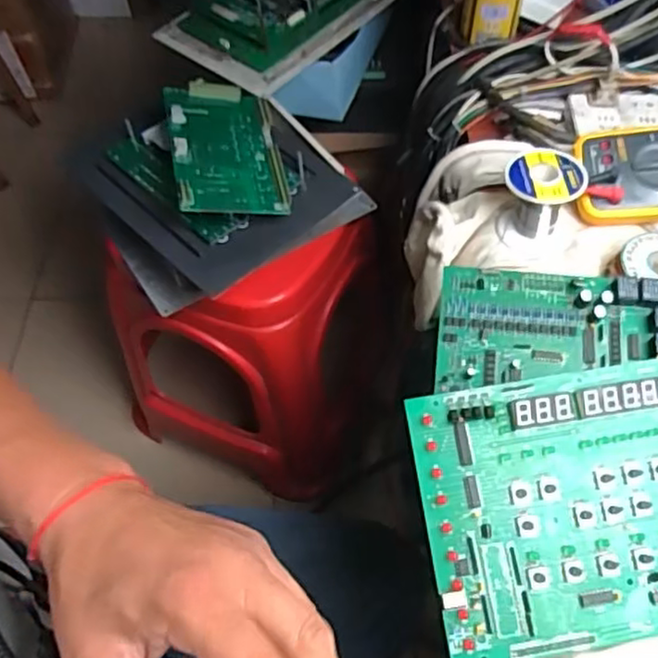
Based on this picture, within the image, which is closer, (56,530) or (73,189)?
(56,530)

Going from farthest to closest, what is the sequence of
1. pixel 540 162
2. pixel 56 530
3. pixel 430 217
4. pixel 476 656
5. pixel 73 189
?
pixel 73 189 → pixel 430 217 → pixel 540 162 → pixel 476 656 → pixel 56 530

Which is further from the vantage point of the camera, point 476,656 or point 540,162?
point 540,162

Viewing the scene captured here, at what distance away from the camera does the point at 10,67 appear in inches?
60.74

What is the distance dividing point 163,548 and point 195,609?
0.033m

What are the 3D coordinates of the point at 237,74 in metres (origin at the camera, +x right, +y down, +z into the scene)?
(-0.113, -0.329, 0.866)

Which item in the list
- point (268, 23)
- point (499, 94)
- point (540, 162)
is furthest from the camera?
point (268, 23)

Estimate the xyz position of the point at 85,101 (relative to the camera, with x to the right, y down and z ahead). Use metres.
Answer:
(-0.582, -0.556, 1.667)

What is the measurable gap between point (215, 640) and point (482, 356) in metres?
0.290

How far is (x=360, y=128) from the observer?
40.18 inches

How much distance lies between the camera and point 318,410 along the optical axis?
0.990 metres

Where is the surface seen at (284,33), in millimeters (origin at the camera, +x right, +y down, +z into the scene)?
(-54, -386, 870)

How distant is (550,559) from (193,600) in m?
0.226

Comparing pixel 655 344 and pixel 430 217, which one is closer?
pixel 655 344

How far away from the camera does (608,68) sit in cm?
63.8

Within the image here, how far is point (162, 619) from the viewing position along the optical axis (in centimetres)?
27.0

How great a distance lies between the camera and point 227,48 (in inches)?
34.82

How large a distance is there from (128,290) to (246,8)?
15.86 inches

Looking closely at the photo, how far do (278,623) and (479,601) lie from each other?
16.3 centimetres

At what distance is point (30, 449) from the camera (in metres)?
0.333

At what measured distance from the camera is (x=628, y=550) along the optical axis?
0.393m

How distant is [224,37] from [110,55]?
0.994m

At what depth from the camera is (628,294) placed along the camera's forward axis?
47.5cm
